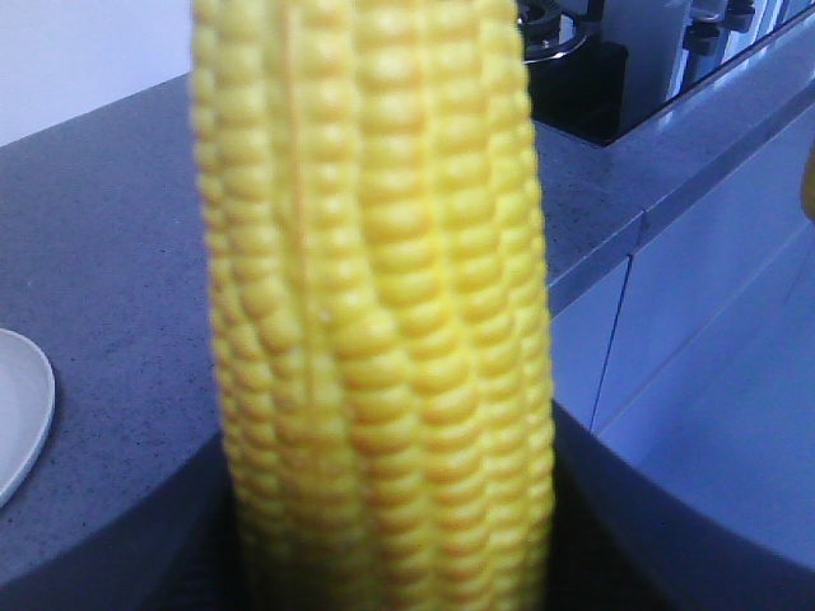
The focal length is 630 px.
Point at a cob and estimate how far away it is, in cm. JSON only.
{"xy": [383, 293], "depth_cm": 7.2}
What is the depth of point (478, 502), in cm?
8.0
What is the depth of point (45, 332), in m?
0.51
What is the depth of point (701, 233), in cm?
75.5
